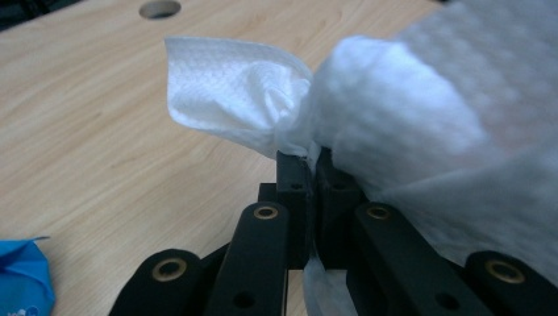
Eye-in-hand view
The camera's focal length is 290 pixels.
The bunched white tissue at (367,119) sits 7.9 centimetres from the camera.
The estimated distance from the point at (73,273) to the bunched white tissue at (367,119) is 19.0 centimetres.
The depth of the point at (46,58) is 28.6 centimetres.
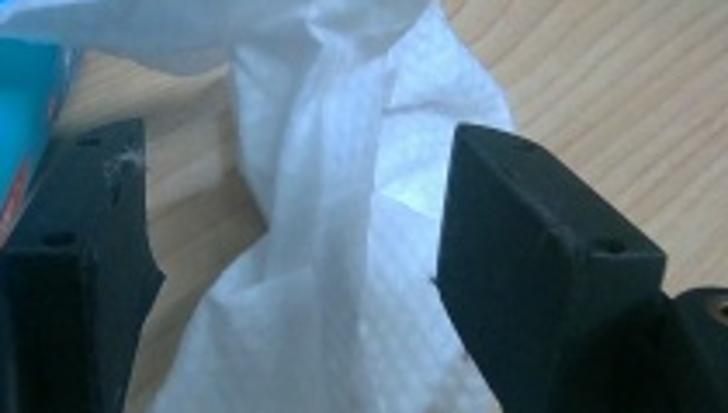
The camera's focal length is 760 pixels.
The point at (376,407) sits 12.9 centimetres from the camera.
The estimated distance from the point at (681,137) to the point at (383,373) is 12.1 centimetres.
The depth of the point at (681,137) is 21.0 centimetres.
